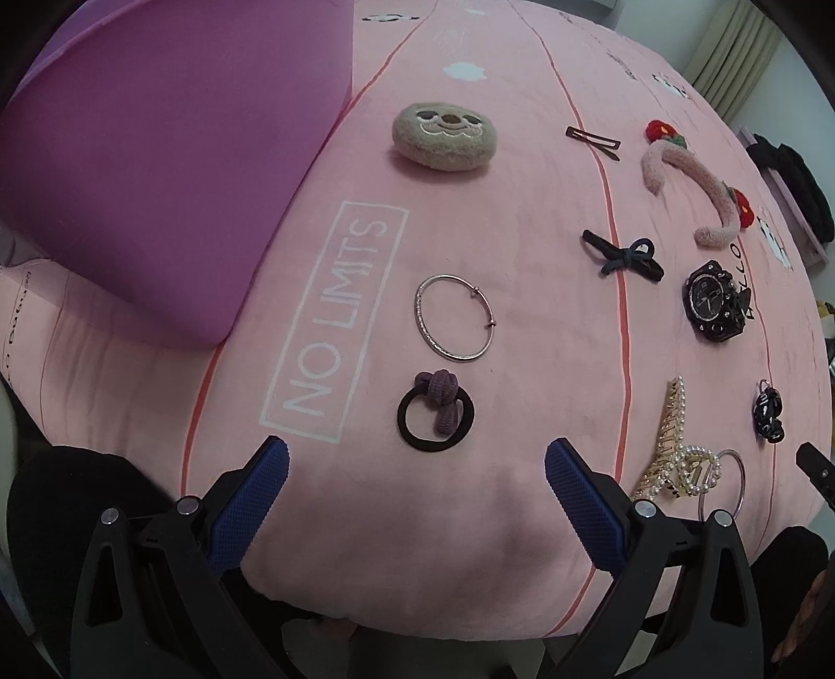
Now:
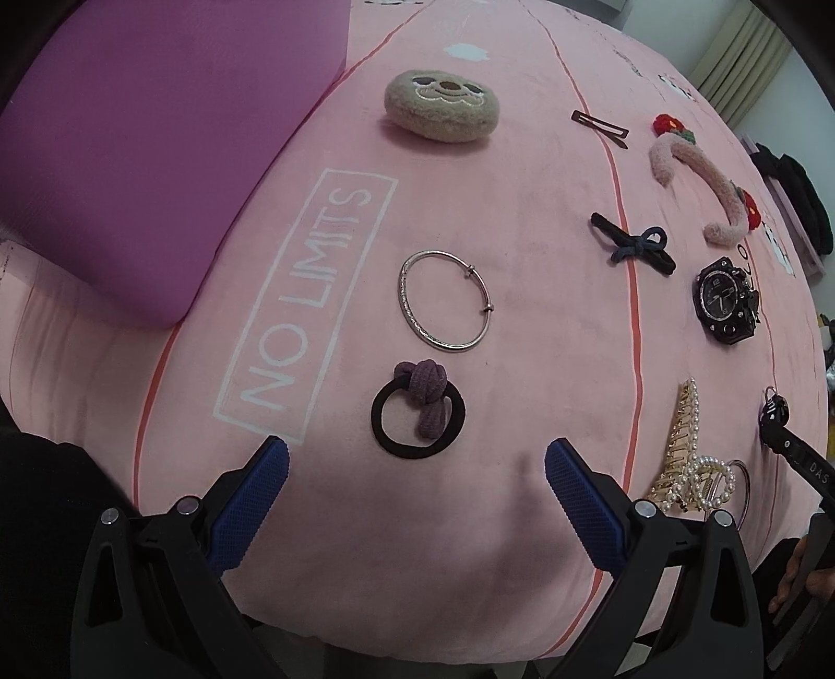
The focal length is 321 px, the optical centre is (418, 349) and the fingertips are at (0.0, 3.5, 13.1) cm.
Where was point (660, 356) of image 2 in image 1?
[649, 358]
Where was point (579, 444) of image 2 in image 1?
[577, 444]
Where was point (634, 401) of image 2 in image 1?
[623, 400]
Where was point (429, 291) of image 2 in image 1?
[441, 310]
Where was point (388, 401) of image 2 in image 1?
[411, 404]
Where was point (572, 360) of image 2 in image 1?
[567, 366]
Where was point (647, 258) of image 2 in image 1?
[636, 268]
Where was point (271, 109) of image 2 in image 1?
[291, 147]
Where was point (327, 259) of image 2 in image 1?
[352, 286]
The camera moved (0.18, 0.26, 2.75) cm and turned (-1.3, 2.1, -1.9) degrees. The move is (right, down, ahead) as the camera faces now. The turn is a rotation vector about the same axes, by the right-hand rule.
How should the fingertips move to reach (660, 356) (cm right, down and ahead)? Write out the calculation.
In image 1: (649, 358)
Lens distortion: too large to triangulate
Depth ~ 15.6 cm
Right of the camera ~ 14.9 cm
Down from the camera ~ 0.4 cm
Offset = (right, down, depth) - fingertips = (14.9, 0.4, 15.6) - (0.0, 3.5, 13.1) = (14.9, -3.1, 2.5) cm
Would the fingertips close on that exact spot? no
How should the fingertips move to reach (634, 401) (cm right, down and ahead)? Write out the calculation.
In image 1: (623, 400)
Lens distortion: too large to triangulate
Depth ~ 14.5 cm
Right of the camera ~ 11.8 cm
Down from the camera ~ 2.9 cm
Offset = (right, down, depth) - fingertips = (11.8, 2.9, 14.5) - (0.0, 3.5, 13.1) = (11.8, -0.6, 1.4) cm
Would the fingertips close on that exact spot? no
